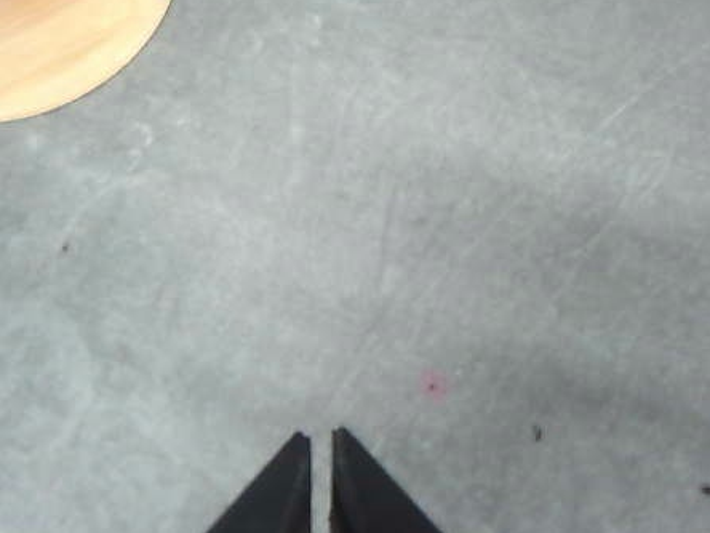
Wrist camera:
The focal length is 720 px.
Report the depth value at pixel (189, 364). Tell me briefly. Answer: 26.4 centimeters.
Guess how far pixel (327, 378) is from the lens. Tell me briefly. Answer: Around 25.6 centimeters.
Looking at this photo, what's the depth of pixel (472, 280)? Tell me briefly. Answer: Around 26.3 centimeters.
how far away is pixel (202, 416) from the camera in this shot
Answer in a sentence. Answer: It's 25.6 centimeters away.
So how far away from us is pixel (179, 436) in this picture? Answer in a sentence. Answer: That's 25.5 centimeters.
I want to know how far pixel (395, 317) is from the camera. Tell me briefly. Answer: Roughly 26.2 centimeters.
